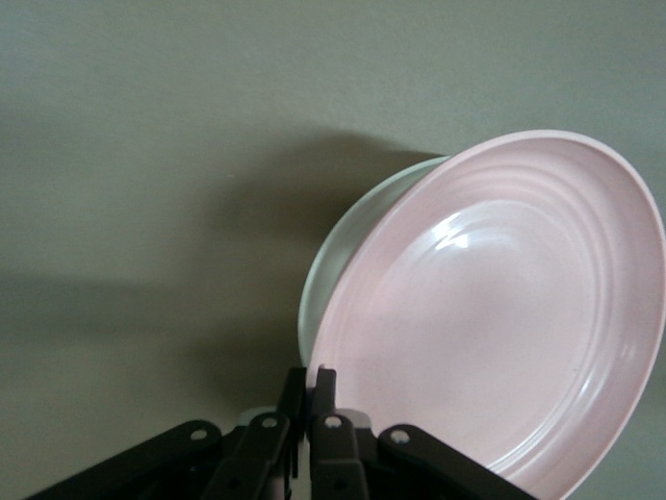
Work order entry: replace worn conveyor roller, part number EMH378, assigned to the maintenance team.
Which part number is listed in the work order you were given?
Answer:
EMH378
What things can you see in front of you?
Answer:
I can see a pink plate, a pale greenish plate or dish behind it, a plain surface and my black gripper.
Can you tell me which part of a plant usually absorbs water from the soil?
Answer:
The roots
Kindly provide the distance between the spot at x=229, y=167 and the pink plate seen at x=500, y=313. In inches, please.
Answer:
About 6.2 inches
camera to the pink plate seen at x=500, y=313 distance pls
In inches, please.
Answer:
About 7.7 inches
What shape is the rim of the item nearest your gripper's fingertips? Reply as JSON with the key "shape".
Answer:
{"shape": "round"}
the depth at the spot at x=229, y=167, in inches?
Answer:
About 8.5 inches
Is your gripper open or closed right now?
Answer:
Closed, or nearly so
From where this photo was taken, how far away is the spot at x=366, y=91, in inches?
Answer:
About 8.8 inches
